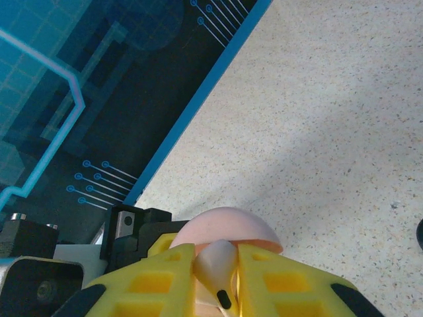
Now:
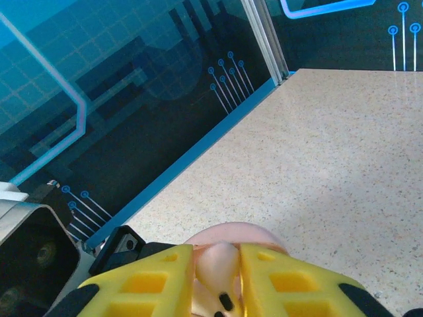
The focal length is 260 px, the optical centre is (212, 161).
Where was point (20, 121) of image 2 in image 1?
[22, 111]
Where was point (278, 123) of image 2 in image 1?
[277, 44]
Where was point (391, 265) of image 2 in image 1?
[409, 172]
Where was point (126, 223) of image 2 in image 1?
[150, 182]
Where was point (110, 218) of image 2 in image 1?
[136, 180]
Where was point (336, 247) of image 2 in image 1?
[349, 165]
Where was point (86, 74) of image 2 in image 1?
[64, 45]
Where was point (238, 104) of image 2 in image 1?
[233, 33]
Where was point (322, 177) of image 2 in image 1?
[329, 93]
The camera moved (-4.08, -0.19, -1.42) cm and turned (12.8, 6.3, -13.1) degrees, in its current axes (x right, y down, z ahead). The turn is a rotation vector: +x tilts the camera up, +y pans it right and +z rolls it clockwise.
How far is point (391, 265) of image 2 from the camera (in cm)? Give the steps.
Same point in image 1: (409, 172)
Lens distortion: small
With the camera's turn undone = (409, 172) rotated by (-12.8, -6.3, 13.1) degrees = (362, 269)
Disparity in x = 362 - 391 = -29 px
Pixels from centre = 362 - 212 = 150 px
Depth = (focal length * move right - pixels from centre * move ahead) / disparity = (260 * (-4.08) - 150 * (-1.42)) / (-29) = (-1060.8 - (-213)) / (-29) = -847.8 / (-29) = 29.2 cm
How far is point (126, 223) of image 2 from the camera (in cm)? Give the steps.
Same point in image 1: (150, 182)
Lens distortion: small
With the camera's turn undone = (150, 182) rotated by (-12.8, -6.3, 13.1) degrees = (106, 224)
Disparity in x = 106 - 126 = -20 px
Pixels from centre = 106 - 212 = -106 px
Depth = (focal length * move right - pixels from centre * move ahead) / disparity = (260 * (-4.08) - (-106) * (-1.42)) / (-20) = (-1060.8 - 150.52) / (-20) = -1211.32 / (-20) = 60.6 cm
